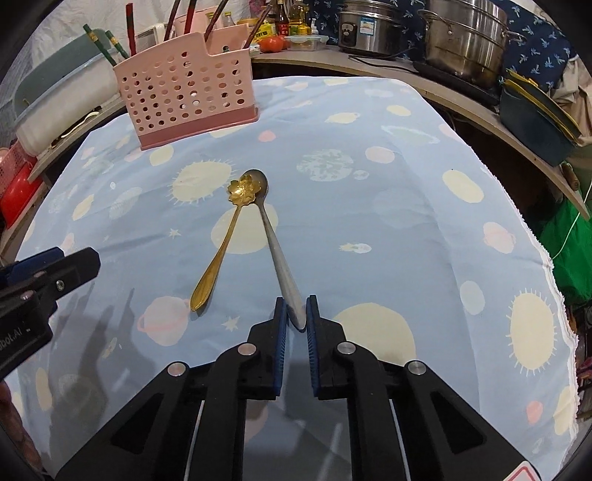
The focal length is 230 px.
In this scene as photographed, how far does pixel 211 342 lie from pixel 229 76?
0.281 m

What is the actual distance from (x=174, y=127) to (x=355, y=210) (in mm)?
264

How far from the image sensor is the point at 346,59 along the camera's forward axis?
1.693 feet

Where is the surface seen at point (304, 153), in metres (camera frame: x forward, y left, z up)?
(0.213, -0.007, 0.094)

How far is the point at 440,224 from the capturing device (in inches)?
5.88

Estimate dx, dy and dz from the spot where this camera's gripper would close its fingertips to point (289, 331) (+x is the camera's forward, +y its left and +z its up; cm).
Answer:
(-1.0, 0.5, -0.8)

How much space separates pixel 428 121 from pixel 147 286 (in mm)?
366

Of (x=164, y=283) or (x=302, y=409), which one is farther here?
(x=164, y=283)

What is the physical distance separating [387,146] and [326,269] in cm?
15.7

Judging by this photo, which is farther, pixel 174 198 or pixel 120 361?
pixel 174 198

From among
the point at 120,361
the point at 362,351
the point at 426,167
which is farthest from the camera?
the point at 426,167

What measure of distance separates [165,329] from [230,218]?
96mm

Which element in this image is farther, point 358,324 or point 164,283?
point 164,283

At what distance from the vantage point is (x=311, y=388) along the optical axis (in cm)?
10.0

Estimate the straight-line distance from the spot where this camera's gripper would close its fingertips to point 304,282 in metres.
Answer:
0.018

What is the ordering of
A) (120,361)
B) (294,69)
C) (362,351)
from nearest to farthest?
(362,351) → (120,361) → (294,69)

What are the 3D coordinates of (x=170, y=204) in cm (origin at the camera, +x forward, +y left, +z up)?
(18.7, 11.8, 4.1)

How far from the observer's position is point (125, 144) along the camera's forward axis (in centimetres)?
28.2

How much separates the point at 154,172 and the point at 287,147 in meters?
0.159

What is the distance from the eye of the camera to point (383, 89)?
11.91 inches

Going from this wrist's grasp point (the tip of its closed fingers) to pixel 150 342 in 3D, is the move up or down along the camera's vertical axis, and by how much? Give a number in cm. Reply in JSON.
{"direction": "down", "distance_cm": 2.4}

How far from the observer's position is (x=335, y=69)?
449 mm

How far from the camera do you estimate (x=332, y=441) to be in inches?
3.22

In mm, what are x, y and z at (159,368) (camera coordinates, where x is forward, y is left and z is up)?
(107, 84, -73)

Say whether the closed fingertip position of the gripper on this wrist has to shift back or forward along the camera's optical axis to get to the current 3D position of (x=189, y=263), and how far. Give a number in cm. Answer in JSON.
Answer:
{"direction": "forward", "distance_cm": 2.1}

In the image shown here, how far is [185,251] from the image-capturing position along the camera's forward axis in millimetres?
157

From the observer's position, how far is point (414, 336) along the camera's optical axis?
0.355ft
